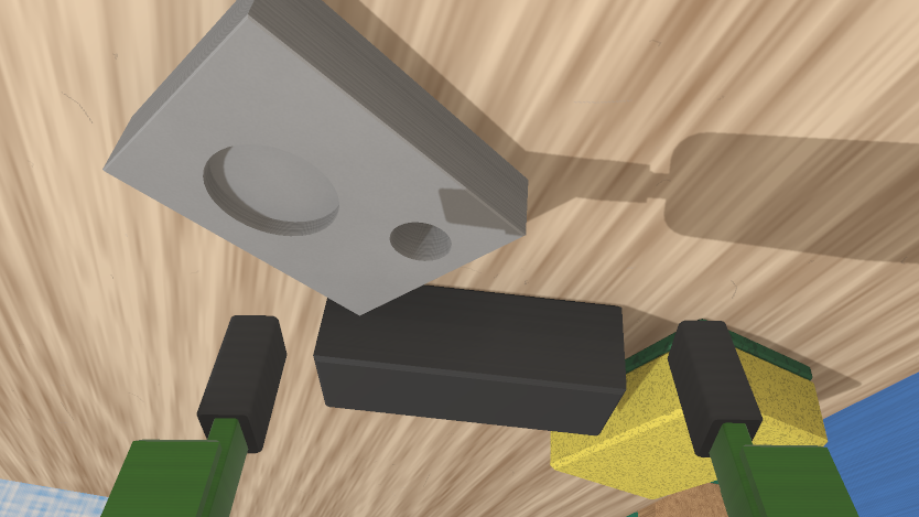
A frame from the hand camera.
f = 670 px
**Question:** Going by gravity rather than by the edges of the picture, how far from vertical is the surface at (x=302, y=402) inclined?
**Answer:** Around 90°.

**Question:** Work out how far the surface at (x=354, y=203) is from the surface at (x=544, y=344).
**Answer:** Around 0.090 m.

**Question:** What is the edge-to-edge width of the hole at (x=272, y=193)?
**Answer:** Around 0.036 m.

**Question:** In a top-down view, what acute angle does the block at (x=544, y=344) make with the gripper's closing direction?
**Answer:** Around 3°.

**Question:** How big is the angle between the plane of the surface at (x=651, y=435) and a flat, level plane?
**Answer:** Around 0°.

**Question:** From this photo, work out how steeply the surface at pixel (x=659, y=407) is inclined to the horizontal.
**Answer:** Around 90°.

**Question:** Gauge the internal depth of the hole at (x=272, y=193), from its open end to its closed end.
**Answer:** Around 0.005 m.

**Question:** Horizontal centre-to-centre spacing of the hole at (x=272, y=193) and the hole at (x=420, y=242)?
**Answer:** Around 0.043 m.

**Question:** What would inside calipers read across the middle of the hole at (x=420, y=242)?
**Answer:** Around 0.018 m.

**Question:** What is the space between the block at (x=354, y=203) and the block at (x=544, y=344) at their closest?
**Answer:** Around 0.007 m.

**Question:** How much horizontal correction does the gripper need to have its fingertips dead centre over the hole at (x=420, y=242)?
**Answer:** Around 0.036 m.

